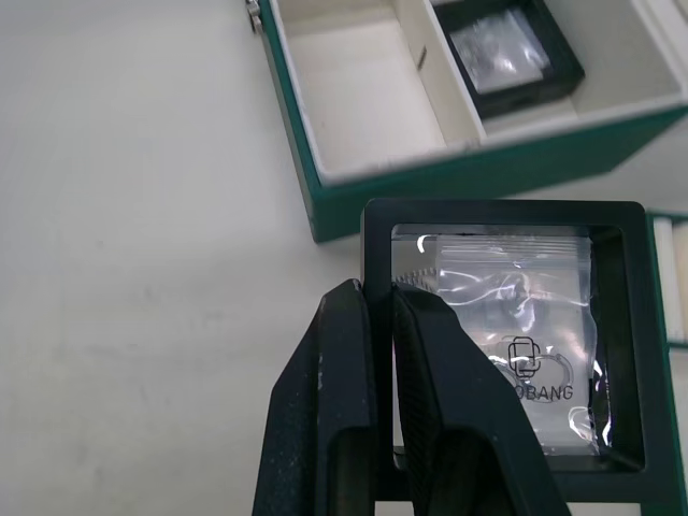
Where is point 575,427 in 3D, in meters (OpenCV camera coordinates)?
(0.055, 0.040, 0.098)

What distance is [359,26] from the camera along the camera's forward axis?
0.230 metres

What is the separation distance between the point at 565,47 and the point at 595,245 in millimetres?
162

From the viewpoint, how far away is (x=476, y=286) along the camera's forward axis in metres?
0.106

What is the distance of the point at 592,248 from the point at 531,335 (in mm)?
28

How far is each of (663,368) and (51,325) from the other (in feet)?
0.746

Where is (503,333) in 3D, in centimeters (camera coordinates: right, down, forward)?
(3.9, 1.9, 10.3)

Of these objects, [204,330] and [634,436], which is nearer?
[634,436]

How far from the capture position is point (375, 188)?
0.514 ft

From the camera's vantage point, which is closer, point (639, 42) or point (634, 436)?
point (634, 436)

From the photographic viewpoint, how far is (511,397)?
0.063m

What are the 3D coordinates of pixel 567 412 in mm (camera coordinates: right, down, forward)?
(53, 37, 99)

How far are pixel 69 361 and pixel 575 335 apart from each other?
200 mm

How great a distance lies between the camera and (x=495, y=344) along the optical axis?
10.3 centimetres

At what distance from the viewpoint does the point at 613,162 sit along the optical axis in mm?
202

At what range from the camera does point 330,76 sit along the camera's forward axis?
0.723ft

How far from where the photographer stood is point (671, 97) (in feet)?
0.522

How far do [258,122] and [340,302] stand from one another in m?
0.162

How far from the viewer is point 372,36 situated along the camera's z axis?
0.228 meters
